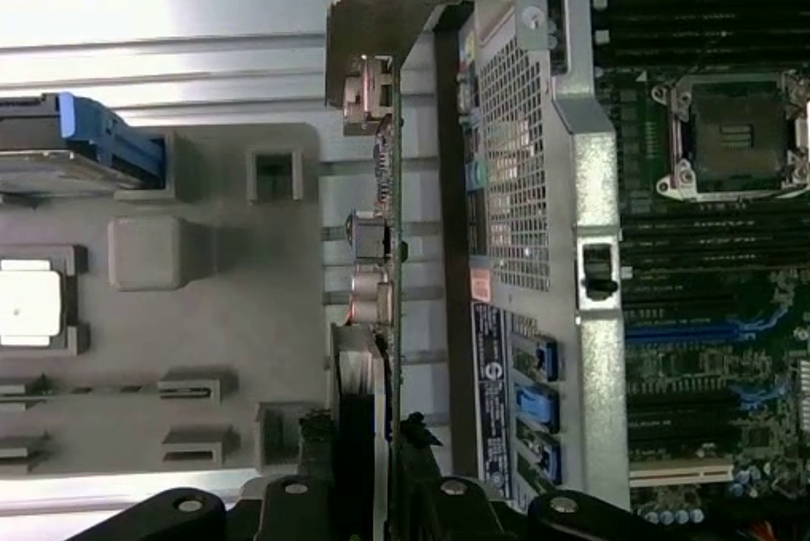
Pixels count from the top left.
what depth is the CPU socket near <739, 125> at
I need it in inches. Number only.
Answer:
14.7
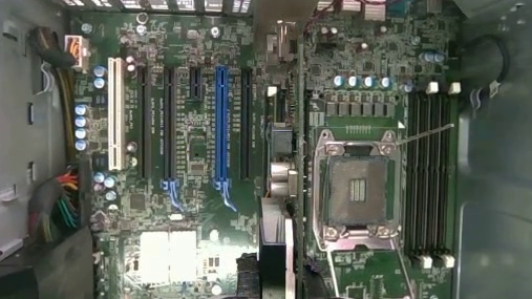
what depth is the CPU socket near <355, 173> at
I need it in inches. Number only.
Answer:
13.8
